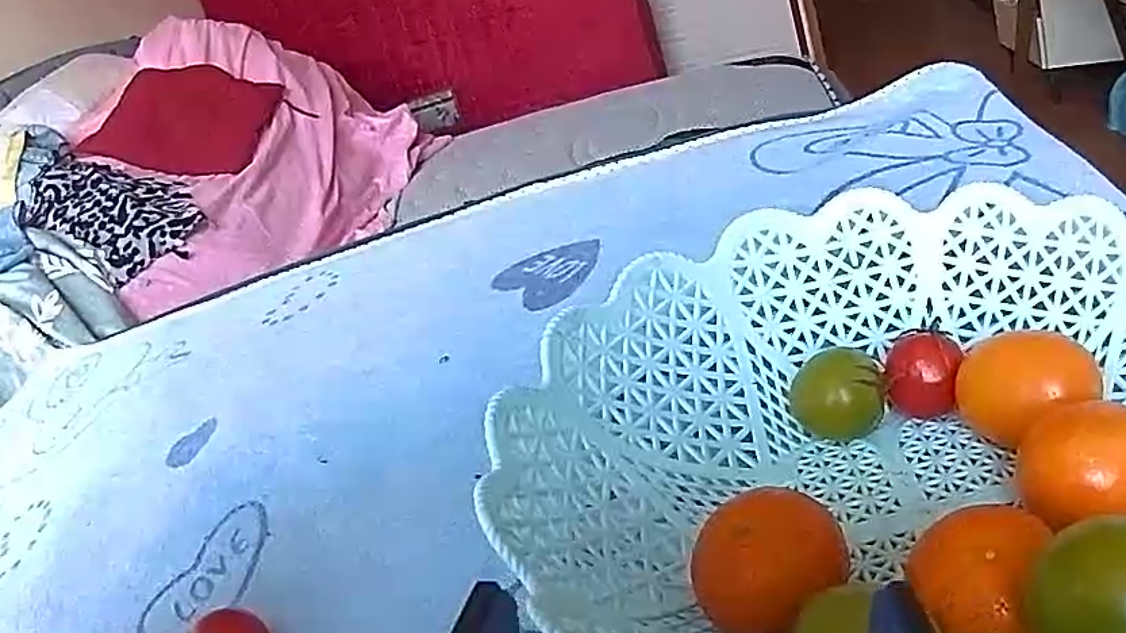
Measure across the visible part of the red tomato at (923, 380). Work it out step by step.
Physical size ~ 2.7 cm
Endpoints: (923, 330), (923, 418)
Size in pixels = 418 - 330 = 88 px
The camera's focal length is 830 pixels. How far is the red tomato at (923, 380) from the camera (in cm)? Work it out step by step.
Depth = focal length * physical size / size in pixels = 830 * 2.7 / 88 = 25.5 cm
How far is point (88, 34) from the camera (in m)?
2.115
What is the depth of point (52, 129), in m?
1.385
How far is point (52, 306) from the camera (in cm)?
93.7
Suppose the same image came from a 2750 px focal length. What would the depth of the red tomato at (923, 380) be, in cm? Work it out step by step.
Depth = focal length * physical size / size in pixels = 2750 * 2.7 / 88 = 84.4 cm
